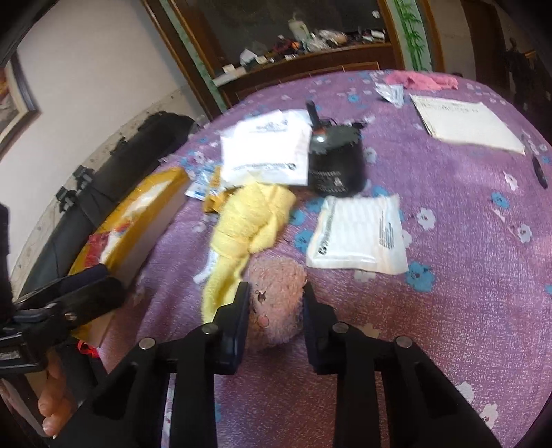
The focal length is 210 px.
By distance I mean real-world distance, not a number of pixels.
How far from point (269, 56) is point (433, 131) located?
1.324 meters

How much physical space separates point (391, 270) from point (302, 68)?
1276mm

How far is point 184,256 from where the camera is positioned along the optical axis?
0.723 feet

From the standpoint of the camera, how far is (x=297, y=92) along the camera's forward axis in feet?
1.709

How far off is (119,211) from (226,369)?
43.1cm

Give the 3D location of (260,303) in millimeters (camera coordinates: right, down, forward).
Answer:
(-8, 39, 110)

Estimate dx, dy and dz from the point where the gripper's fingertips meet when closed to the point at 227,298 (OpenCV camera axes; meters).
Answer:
(-0.038, 0.015, 0.026)

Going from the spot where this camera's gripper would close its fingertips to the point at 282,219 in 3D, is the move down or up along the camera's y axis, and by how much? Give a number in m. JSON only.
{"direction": "up", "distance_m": 0.047}

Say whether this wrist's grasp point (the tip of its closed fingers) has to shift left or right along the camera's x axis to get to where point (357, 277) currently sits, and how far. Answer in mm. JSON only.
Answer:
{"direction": "right", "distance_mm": 56}

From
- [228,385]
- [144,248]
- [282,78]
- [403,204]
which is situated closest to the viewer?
[228,385]

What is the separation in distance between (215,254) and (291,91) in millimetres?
592

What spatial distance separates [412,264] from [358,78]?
593mm

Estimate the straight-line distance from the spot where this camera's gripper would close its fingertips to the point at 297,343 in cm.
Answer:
3.8

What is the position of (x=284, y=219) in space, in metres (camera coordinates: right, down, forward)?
(0.007, -0.010, 0.173)

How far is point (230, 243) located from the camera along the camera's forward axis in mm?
167

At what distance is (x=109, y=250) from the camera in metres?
0.210

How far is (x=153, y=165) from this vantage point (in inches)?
45.76

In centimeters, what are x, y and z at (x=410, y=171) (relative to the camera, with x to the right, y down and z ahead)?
(13.6, -6.1, 17.5)

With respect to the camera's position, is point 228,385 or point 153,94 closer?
point 228,385

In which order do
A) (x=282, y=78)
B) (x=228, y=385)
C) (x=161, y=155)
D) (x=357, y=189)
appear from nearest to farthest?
(x=228, y=385), (x=357, y=189), (x=282, y=78), (x=161, y=155)

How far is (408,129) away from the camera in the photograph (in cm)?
21.6

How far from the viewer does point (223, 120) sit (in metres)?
0.566

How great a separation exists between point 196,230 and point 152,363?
0.201 metres

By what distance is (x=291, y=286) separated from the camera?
115 millimetres

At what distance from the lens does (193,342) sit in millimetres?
69

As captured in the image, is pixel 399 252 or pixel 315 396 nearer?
pixel 315 396

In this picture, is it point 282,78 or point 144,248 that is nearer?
point 144,248
